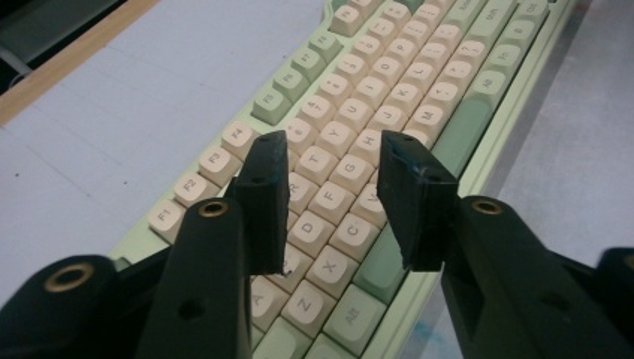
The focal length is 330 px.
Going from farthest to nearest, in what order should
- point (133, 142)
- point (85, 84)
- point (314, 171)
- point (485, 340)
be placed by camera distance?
point (85, 84), point (133, 142), point (314, 171), point (485, 340)

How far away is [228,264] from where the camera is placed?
0.061 meters

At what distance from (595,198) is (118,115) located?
331mm

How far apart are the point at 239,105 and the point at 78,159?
0.134m

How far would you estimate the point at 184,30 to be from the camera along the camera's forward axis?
12.62 inches

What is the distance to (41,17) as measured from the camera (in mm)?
1223

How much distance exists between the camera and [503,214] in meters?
0.075

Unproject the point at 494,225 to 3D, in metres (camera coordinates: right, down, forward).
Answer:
(0.039, 0.010, 0.071)

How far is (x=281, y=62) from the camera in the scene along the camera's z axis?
0.266m

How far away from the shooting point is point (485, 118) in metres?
0.168

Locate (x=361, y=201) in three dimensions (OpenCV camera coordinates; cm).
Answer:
(2.1, 1.0, 15.3)

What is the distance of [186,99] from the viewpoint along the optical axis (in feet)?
0.870

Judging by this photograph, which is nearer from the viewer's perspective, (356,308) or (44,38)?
(356,308)

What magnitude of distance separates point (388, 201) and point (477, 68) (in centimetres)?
13.1

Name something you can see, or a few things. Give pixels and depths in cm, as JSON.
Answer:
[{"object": "keyboard", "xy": [359, 112], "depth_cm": 18.0}]

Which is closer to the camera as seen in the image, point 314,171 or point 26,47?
point 314,171

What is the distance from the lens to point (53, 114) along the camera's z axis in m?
0.290

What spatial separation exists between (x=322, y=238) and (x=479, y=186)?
8.0 cm
